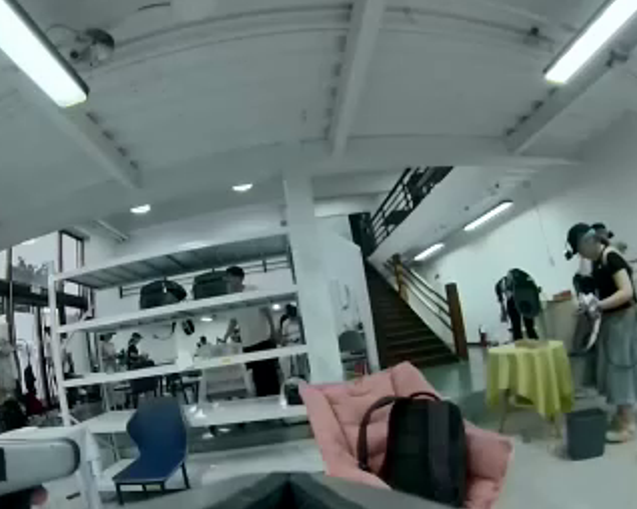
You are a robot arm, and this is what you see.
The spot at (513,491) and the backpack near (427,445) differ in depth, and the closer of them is the backpack near (427,445).
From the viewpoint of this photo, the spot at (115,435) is 2.1 metres away.
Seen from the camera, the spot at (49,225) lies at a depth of 2.6 metres.
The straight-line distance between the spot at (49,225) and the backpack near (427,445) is 3.8 metres.
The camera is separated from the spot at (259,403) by 2.1 metres.
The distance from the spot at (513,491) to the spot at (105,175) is 4.1 metres.
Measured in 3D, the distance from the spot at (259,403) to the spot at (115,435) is 1.5 metres.
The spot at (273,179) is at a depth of 3.0 metres.
